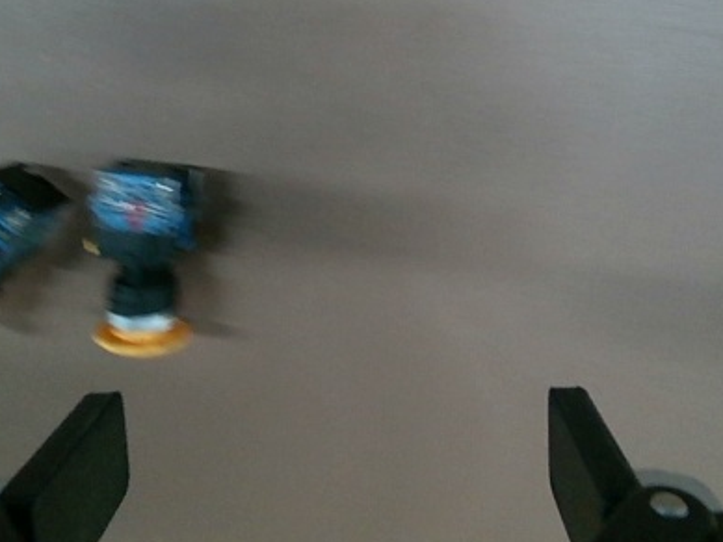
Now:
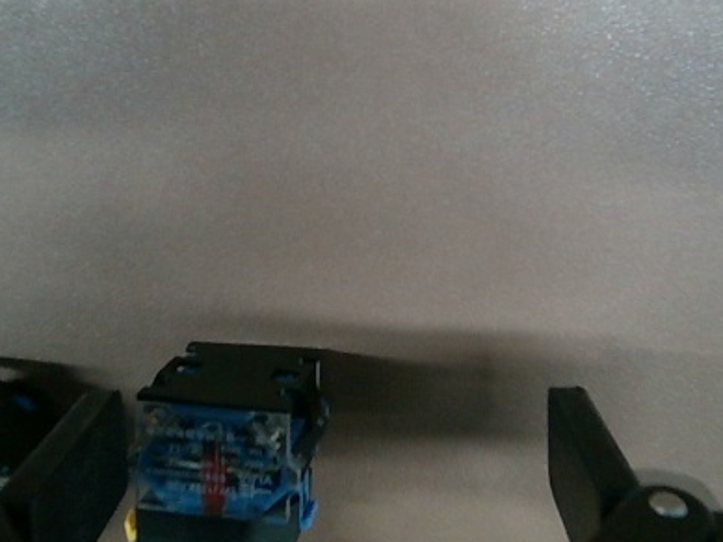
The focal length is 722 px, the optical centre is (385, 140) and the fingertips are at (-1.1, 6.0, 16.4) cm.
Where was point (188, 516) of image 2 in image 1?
[120, 231]
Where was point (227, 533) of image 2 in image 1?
[141, 241]
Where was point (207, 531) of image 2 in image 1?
[130, 239]
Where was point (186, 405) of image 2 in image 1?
[120, 175]
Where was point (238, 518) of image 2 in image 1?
[147, 233]
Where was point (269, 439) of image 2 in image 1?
[166, 196]
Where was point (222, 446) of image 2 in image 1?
[139, 197]
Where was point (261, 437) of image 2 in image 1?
[161, 194]
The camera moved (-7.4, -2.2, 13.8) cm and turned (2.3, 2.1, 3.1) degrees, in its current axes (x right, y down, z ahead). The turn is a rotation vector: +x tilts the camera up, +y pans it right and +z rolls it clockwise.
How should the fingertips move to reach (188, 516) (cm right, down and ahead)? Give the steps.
Same point in image 1: (120, 231)
Lens distortion: small
Without the rotation = (120, 231) rotated by (-2.3, -2.1, -3.1) degrees = (94, 277)
Parallax in y = 277 - 516 = -239 px
Pixels from centre = 277 - 140 = 137 px
Depth = (focal length * move down - pixels from centre * move ahead) / parallax = (722 * (-2.2) - 137 * 13.8) / (-239) = (-1588.4 - 1890.6) / (-239) = -3479 / (-239) = 14.6 cm
Right of the camera = (x - centre x) * depth / focal length = (188 - 385) * 14.6 / 722 = -4.0 cm
Down from the camera = (y - centre y) * depth / focal length = (516 - 140) * 14.6 / 722 = 7.6 cm
From the fingertips = (right, down, depth) - fingertips = (-4.0, 7.6, 14.6) - (-1.1, 6.0, 16.4) = (-2.9, 1.6, -1.8) cm
Would the fingertips close on that exact spot? maybe
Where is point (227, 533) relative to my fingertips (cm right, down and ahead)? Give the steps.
Same point in image 1: (141, 241)
Lens distortion: small
Without the rotation = (141, 241) rotated by (-2.3, -2.1, -3.1) degrees = (116, 286)
Parallax in y = 286 - 533 = -247 px
Pixels from centre = 286 - 140 = 146 px
Depth = (focal length * move down - pixels from centre * move ahead) / parallax = (722 * (-2.2) - 146 * 13.8) / (-247) = (-1588.4 - 2014.8) / (-247) = -3603.2 / (-247) = 14.6 cm
Right of the camera ≈ -3.2 cm
Down from the camera ≈ 8.1 cm
From the fingertips = (right, down, depth) - fingertips = (-3.2, 8.1, 14.6) - (-1.1, 6.0, 16.4) = (-2.1, 2.1, -1.8) cm
Would the fingertips close on that exact spot? no
